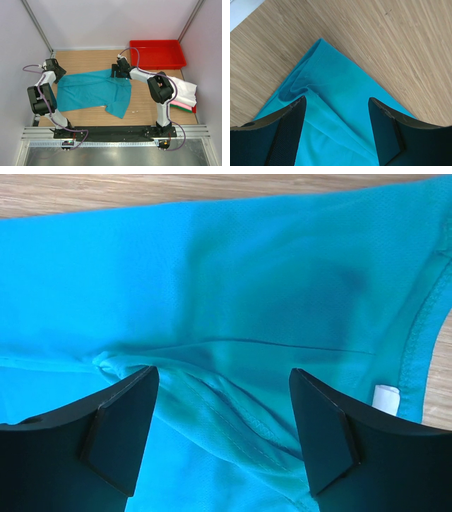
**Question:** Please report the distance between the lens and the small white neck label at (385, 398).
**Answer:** That's 146 mm.

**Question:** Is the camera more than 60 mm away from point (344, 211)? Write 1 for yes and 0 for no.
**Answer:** 1

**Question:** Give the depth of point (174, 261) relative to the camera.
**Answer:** That's 172 mm.

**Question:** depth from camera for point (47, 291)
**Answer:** Its depth is about 212 mm.

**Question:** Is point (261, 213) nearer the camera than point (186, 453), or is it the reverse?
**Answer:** Point (261, 213) is closer.

